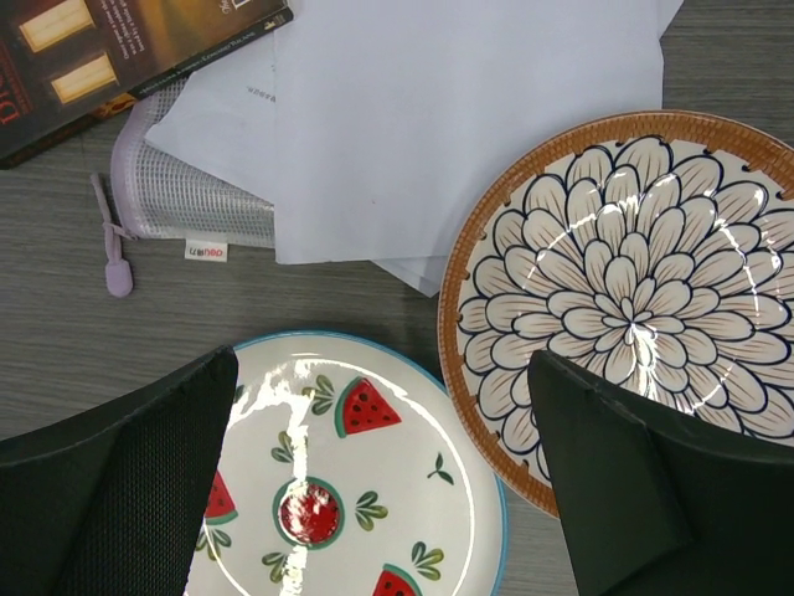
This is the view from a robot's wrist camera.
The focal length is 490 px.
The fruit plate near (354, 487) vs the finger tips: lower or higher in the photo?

Lower.

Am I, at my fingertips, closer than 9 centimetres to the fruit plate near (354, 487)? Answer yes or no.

No.

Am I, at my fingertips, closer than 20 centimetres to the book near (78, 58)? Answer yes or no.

No.

